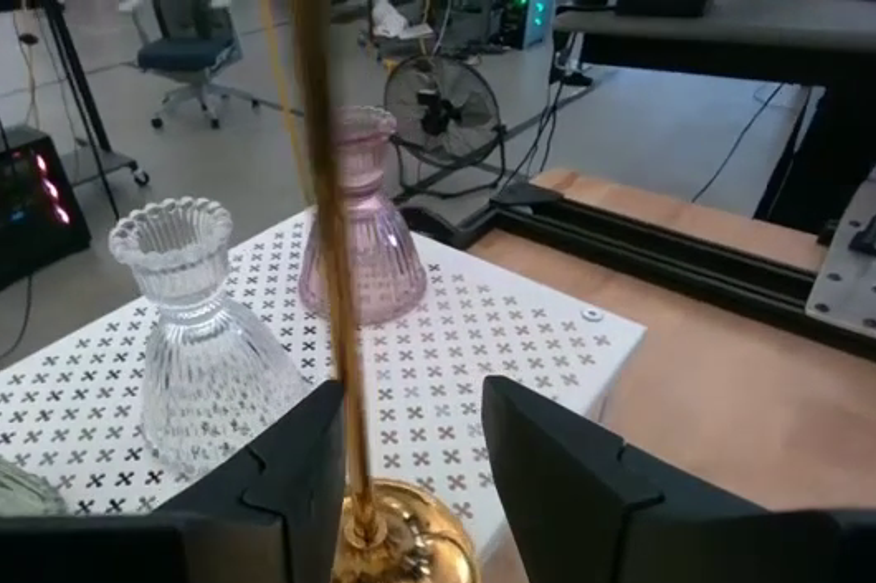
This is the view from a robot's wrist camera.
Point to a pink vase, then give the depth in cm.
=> 366,232, 26 cm
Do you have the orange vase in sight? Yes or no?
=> no
